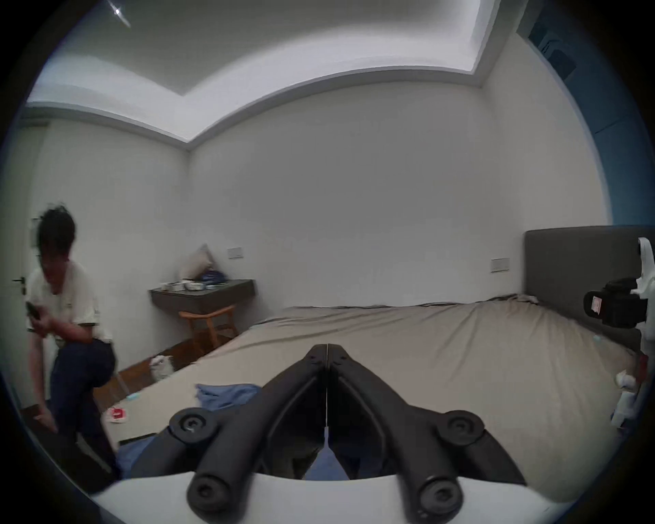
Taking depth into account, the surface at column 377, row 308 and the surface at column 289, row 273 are 0.73 meters apart.
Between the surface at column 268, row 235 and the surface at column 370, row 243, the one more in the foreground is the surface at column 370, row 243.
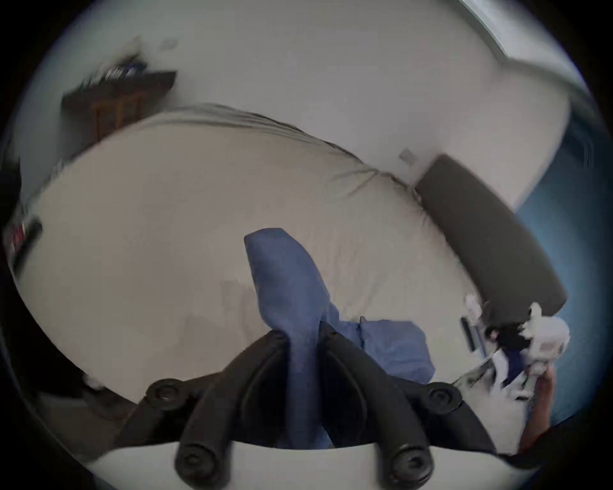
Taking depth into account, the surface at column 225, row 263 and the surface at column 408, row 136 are 1.57 meters apart.
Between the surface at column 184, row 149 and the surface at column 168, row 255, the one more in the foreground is the surface at column 168, row 255.
